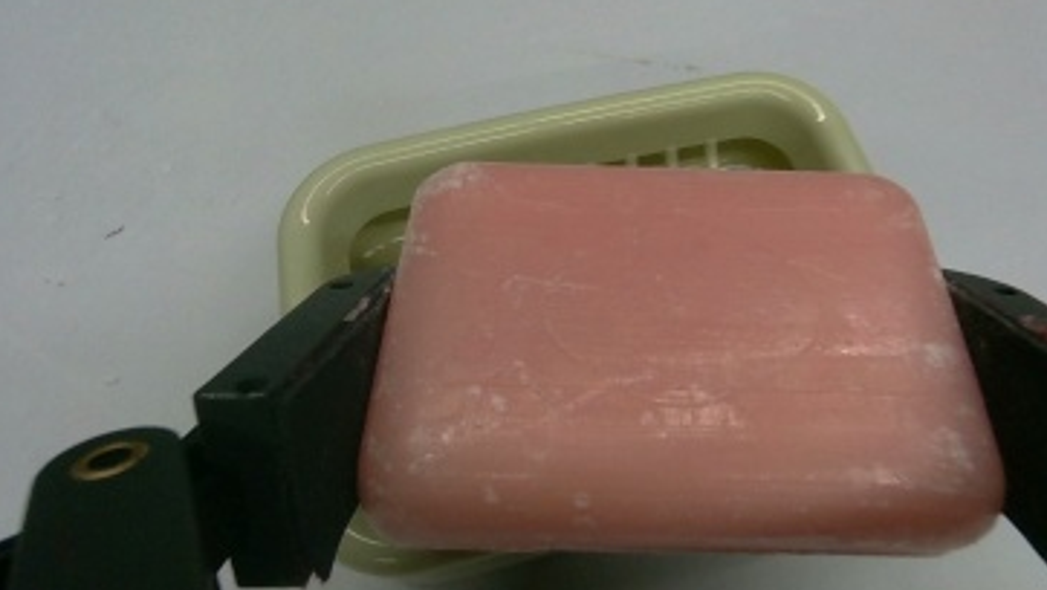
Q1. Let's figure out how wide the pink soap is. No need to be exact.
A1. The width of the pink soap is 2 inches.

Q2. How long would the pink soap be if I held it up to a ruler? No need to be exact.
A2. Tip to tip, the pink soap measures about 3 inches.

Q3. Can you tell how far the pink soap is from the camera? No need to be exact.
A3. In this image, the depth of the pink soap is roughly 3 inches.

